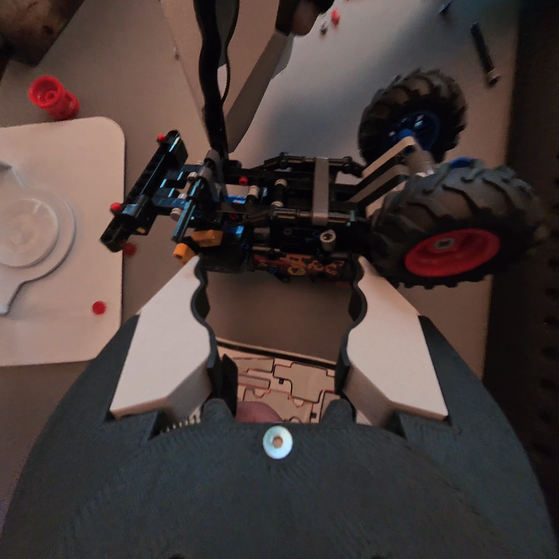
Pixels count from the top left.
- depth of the spot at [367, 174]: 5.4 inches
- the spot at [311, 395] distance to camera: 7.3 inches
- depth order the spot at [302, 242] vs the spot at [496, 197] - farther: The spot at [302, 242]
- more distant: the spot at [541, 294] or the spot at [264, 25]: The spot at [541, 294]
- measured depth of the spot at [539, 300]: 6.7 inches
